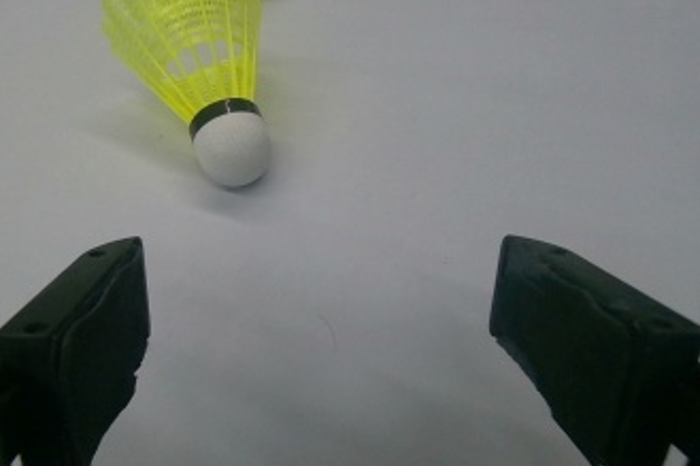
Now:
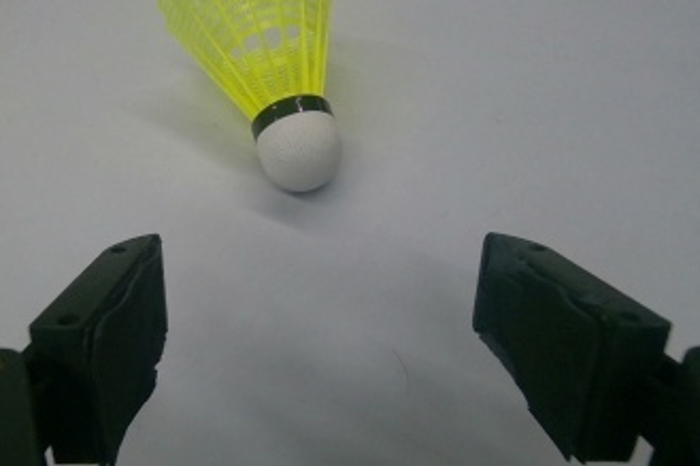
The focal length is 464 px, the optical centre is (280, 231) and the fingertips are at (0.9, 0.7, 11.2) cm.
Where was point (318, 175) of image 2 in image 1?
[251, 169]
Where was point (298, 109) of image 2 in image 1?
[227, 109]
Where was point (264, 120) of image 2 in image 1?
[199, 122]
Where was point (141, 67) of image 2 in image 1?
[92, 90]
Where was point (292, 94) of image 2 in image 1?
[222, 98]
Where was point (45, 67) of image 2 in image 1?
[2, 93]
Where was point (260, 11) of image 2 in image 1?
[191, 28]
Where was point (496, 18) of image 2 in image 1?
[410, 36]
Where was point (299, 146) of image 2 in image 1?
[231, 142]
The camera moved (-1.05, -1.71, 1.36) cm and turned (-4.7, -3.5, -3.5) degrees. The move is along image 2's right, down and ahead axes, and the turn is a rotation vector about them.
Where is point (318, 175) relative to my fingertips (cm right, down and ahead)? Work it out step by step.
In image 1: (251, 169)
Lens distortion: small
Corrected for the turn = (251, 169) rotated by (4.7, 3.5, 3.5) degrees = (284, 129)
Parallax in y = 129 - 175 = -46 px
Pixels from centre = 129 - 231 = -102 px
Depth = (focal length × move down - pixels from centre × move ahead) / parallax = (464 × (-1.71) - (-102) × 1.36) / (-46) = (-793.44 - (-138.72)) / (-46) = -654.72 / (-46) = 14.2 cm
Right of the camera = (x - centre x) × depth / focal length = (318 - 280) × 14.2 / 464 = 1.2 cm
Down from the camera = (y - centre y) × depth / focal length = (175 - 231) × 14.2 / 464 = -1.7 cm
Offset = (right, down, depth) - fingertips = (1.2, -1.7, 14.2) - (0.9, 0.7, 11.2) = (0.3, -2.4, 3.0) cm
Between the fingers? no
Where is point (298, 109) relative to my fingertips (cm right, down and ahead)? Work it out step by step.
In image 1: (227, 109)
Lens distortion: small
Corrected for the turn = (227, 109) rotated by (4.7, 3.5, 3.5) degrees = (263, 66)
Parallax in y = 66 - 109 = -43 px
Pixels from centre = 66 - 231 = -165 px
Depth = (focal length × move down - pixels from centre × move ahead) / parallax = (464 × (-1.71) - (-165) × 1.36) / (-43) = (-793.44 - (-224.4)) / (-43) = -569.04 / (-43) = 13.2 cm
Right of the camera = (x - centre x) × depth / focal length = (298 - 280) × 13.2 / 464 = 0.5 cm
Down from the camera = (y - centre y) × depth / focal length = (109 - 231) × 13.2 / 464 = -3.5 cm
Offset = (right, down, depth) - fingertips = (0.5, -3.5, 13.2) - (0.9, 0.7, 11.2) = (-0.4, -4.2, 2.0) cm
Between the fingers? no
